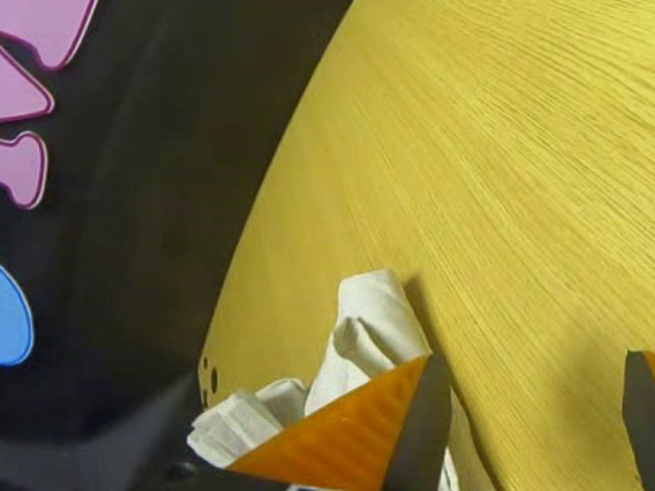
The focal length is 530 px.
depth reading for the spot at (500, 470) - 25 cm
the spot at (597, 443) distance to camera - 19 cm
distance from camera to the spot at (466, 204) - 31 cm
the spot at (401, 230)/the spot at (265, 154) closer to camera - the spot at (401, 230)
